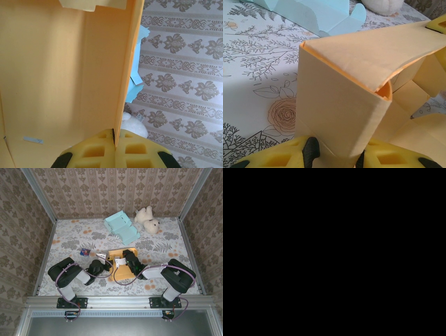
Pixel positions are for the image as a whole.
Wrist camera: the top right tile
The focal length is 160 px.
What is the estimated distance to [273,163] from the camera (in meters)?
0.072

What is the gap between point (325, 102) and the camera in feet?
0.227

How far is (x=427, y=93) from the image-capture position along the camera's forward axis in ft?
0.760

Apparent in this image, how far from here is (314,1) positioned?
361 mm

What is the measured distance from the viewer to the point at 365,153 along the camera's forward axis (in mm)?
69

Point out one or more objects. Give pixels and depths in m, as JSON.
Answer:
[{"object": "box", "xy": [341, 104], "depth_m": 0.063}]

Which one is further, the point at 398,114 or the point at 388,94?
the point at 398,114

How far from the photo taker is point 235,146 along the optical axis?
0.119 metres

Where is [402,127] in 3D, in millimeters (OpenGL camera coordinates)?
(78, -50, -180)

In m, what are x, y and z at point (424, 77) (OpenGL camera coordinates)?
(0.127, 0.010, -0.222)

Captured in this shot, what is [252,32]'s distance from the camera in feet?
0.716

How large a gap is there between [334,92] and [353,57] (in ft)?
0.052

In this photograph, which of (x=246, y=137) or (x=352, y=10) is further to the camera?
(x=352, y=10)

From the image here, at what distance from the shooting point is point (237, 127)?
0.129 meters

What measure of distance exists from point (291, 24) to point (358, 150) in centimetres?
25.0

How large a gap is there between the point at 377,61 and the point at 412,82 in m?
0.200

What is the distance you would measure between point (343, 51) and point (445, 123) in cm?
20.3

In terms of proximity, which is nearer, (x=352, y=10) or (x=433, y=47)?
(x=433, y=47)
